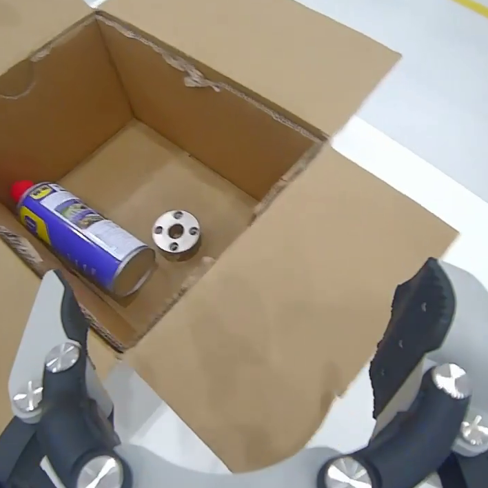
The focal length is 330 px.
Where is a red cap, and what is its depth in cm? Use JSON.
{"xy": [21, 185], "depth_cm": 39.2}
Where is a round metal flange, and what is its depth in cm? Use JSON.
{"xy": [175, 231], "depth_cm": 40.9}
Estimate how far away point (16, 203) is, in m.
0.405
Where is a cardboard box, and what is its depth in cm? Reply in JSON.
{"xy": [202, 92], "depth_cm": 33.3}
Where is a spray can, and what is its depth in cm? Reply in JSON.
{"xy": [101, 249], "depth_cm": 34.3}
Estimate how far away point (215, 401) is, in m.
0.207
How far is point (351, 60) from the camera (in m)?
0.301
